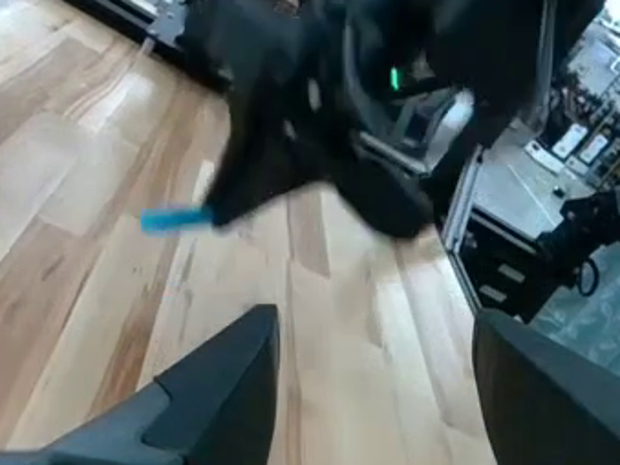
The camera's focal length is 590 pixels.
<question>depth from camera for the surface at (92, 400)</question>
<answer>about 28.5 cm</answer>
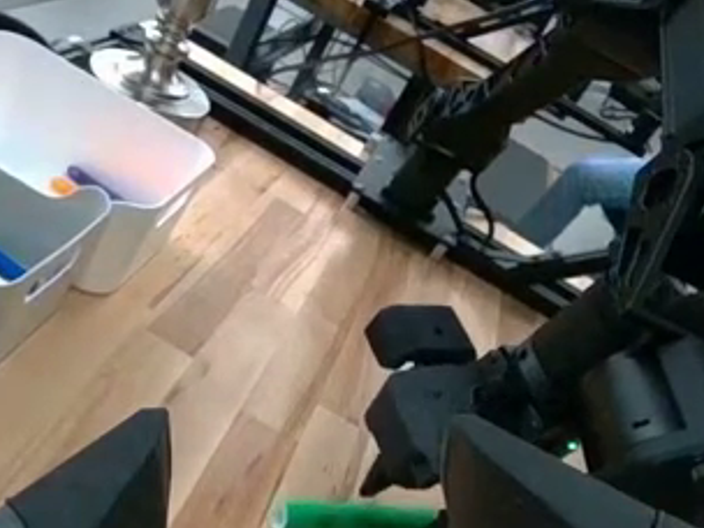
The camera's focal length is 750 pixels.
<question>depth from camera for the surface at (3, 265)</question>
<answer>about 45.6 cm</answer>
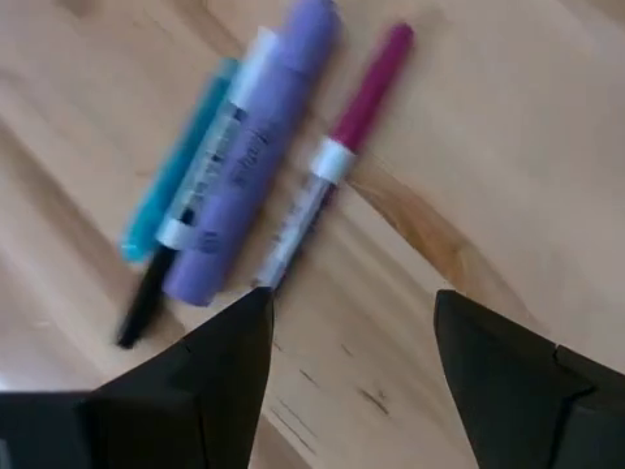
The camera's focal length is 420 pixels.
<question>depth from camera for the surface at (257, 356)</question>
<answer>about 8.6 cm</answer>
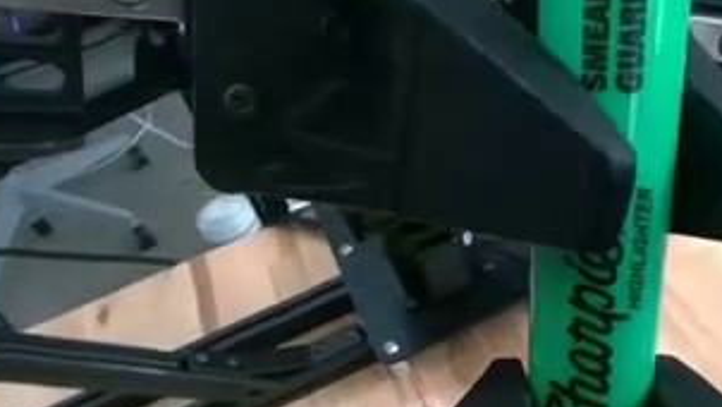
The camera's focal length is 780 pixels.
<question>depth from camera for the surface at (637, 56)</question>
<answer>about 8.3 cm</answer>
